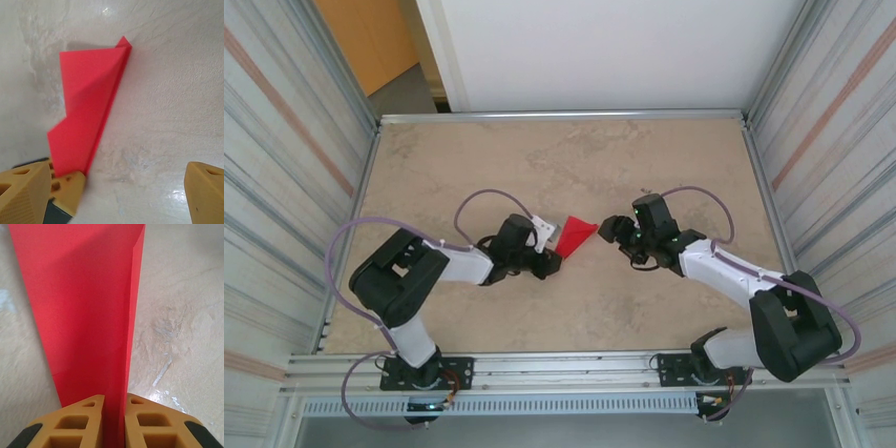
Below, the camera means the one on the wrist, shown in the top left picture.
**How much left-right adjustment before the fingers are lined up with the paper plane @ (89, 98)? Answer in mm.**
28 mm left

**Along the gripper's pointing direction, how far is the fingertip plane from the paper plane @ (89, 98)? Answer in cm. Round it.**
10 cm

